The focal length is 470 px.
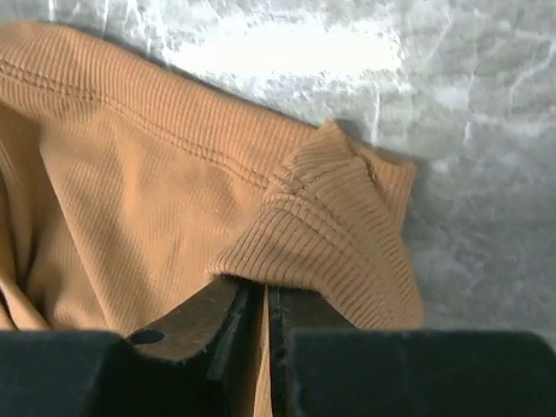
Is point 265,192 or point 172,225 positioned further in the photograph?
point 172,225

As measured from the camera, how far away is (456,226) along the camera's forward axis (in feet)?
0.432

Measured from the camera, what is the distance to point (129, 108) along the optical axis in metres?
0.159

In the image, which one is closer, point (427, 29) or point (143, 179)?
point (427, 29)

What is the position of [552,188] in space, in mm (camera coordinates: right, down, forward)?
(70, -5, 119)

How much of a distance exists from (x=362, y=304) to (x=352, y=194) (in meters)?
0.028

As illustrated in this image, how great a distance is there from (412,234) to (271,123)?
0.053 m

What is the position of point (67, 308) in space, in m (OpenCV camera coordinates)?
(-0.085, 0.041, 0.193)

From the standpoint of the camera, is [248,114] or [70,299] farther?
[70,299]

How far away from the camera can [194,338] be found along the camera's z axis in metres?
0.075

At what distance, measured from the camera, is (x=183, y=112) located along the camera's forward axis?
150mm

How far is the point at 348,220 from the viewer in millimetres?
119

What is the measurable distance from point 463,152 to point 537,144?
0.058ft

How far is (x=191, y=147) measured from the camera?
0.502 feet

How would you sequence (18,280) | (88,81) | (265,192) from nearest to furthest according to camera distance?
(265,192) < (88,81) < (18,280)

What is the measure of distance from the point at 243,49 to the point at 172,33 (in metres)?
0.026

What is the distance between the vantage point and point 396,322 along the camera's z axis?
0.425 feet

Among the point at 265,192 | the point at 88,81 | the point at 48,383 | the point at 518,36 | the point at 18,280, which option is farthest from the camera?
the point at 18,280

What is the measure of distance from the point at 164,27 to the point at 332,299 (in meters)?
0.102

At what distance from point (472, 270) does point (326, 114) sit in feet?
0.200

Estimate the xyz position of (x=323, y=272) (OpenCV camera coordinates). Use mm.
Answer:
(11, 15, 112)

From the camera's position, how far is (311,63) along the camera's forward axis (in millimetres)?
135

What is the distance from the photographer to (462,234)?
0.132m
